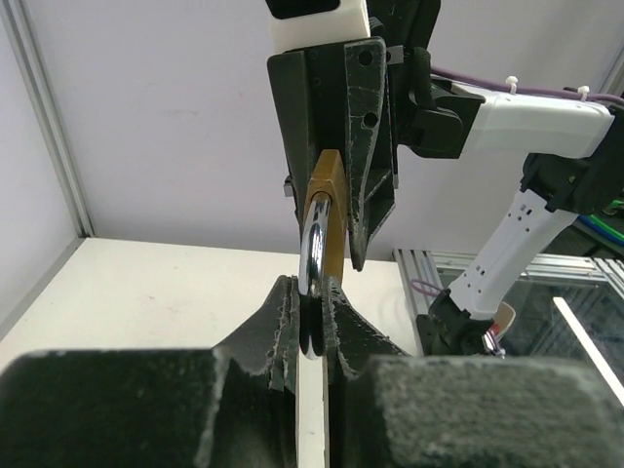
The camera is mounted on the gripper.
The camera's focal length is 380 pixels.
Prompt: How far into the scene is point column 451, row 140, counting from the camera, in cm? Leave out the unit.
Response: 32.4

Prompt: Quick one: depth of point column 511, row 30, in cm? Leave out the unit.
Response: 62.6

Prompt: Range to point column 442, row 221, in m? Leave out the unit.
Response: 0.872

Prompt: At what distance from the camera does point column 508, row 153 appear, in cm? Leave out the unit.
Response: 76.9

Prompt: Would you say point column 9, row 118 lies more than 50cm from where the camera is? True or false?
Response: True

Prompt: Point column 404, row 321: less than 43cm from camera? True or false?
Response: False

